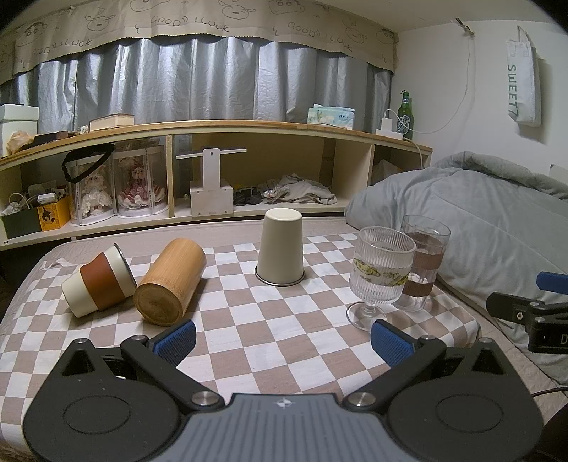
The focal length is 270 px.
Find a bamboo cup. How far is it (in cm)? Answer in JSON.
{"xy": [170, 286], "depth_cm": 28.5}
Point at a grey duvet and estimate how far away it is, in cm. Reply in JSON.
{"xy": [489, 220], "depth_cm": 48.2}
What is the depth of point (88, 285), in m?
0.28
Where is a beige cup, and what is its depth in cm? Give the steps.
Position in the image: (280, 245)
Opposite edges: (279, 208), (279, 286)
Size in the image = 286 - 208 = 78 px
Physical size ~ 12.0 cm
Distance = focal length * physical size / size in the image = 270 * 12.0 / 78 = 41.5 cm
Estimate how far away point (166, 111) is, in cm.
83.1
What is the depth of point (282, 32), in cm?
79.2
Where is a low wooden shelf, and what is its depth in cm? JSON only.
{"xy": [272, 127], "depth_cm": 71.0}
